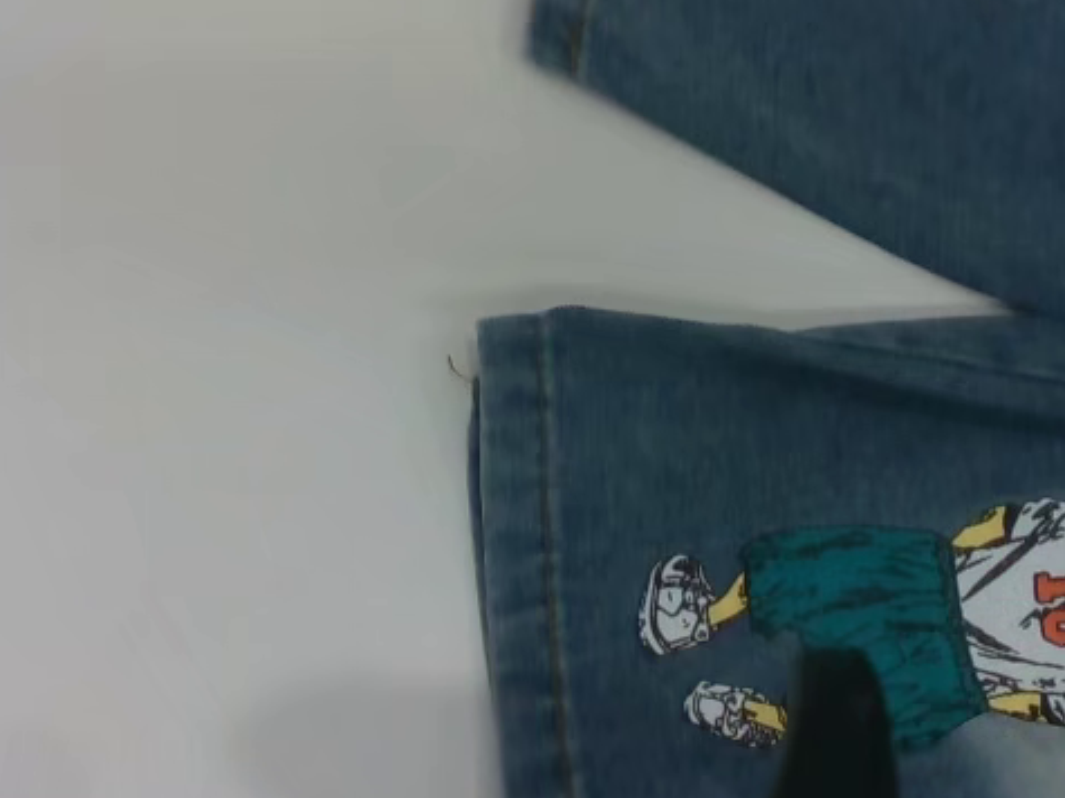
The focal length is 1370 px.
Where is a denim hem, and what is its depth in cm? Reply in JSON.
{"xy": [516, 415], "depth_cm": 34.8}
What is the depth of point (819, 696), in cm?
11.5
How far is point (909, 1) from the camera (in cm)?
41.2
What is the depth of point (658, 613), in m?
0.34
